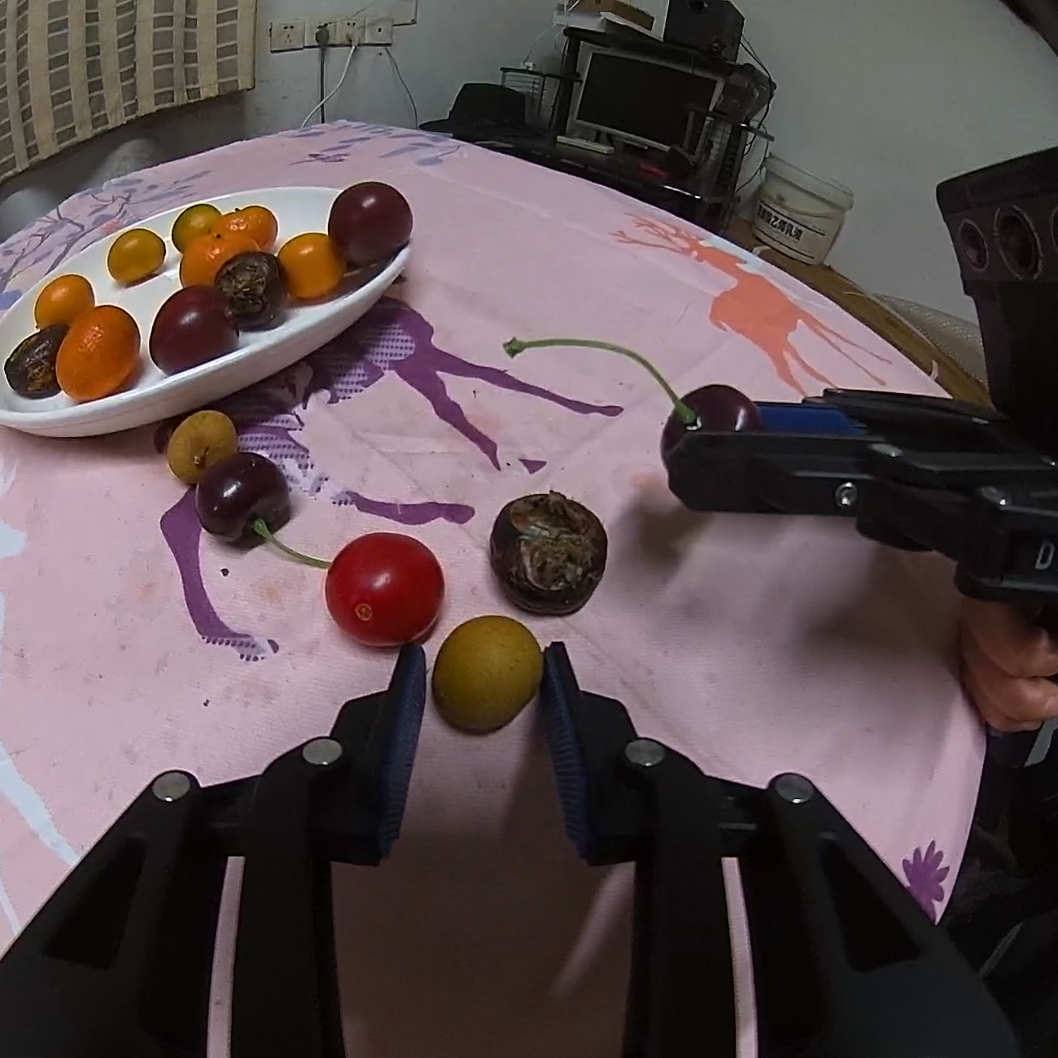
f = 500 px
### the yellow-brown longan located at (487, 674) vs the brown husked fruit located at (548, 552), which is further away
The brown husked fruit.

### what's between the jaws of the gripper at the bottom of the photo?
a small round yellow-brown fruit is between them.

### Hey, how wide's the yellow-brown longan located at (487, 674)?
~3.0 cm.

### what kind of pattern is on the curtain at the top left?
a grid of squares and lines

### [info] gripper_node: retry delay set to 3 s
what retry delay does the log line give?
the retry delay is 3 s.

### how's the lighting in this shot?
a bit dim, indoor light

